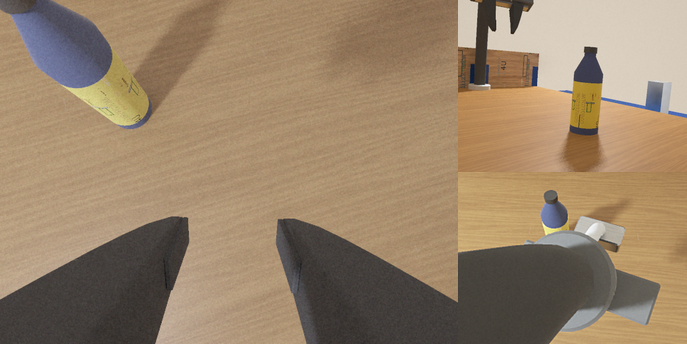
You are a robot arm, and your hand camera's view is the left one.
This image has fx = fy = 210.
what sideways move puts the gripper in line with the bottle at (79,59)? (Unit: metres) left 0.137
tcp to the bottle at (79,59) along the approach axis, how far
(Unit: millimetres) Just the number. 120
